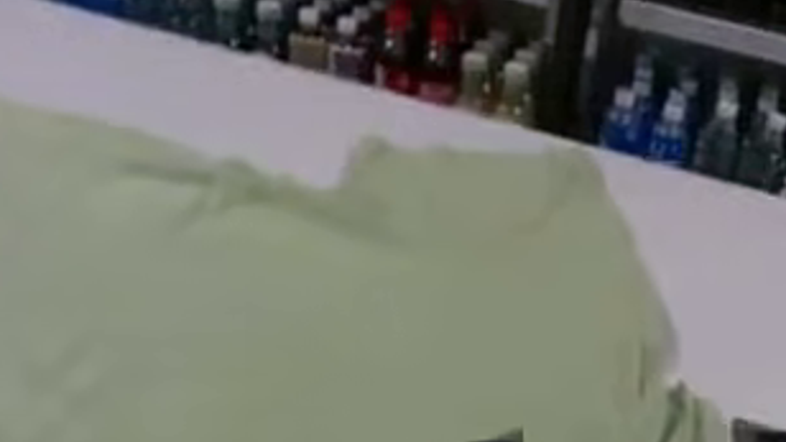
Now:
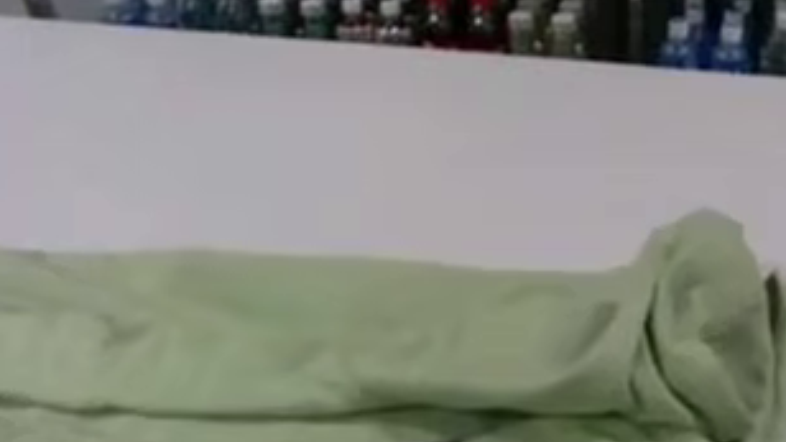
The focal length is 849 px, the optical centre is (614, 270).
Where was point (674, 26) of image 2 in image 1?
[621, 94]
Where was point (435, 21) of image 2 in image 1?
[390, 47]
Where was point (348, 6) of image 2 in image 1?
[305, 16]
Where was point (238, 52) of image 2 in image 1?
[192, 59]
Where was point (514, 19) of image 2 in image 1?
[468, 59]
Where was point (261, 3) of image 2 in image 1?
out of view
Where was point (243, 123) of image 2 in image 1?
[187, 135]
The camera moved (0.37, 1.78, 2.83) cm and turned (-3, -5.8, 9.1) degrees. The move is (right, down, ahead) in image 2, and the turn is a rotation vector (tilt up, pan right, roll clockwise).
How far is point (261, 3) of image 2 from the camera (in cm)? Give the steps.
In image 1: out of view, so can't triangulate
Estimated depth ≈ 140.3 cm
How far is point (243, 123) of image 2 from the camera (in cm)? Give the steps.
In image 1: (187, 135)
Lens distortion: small
With the camera's turn undone = (187, 135) rotated by (3, 5.8, -9.1) degrees = (268, 157)
Parallax in y = 157 - 123 = 34 px
Pixels from centre = 157 - 270 = -113 px
Depth = (focal length · move down - pixels from centre · move ahead) / parallax = (849 · 1.78 - (-113) · 2.83) / 34 = (1511.22 - (-319.79)) / 34 = 1831.01 / 34 = 53.9 cm
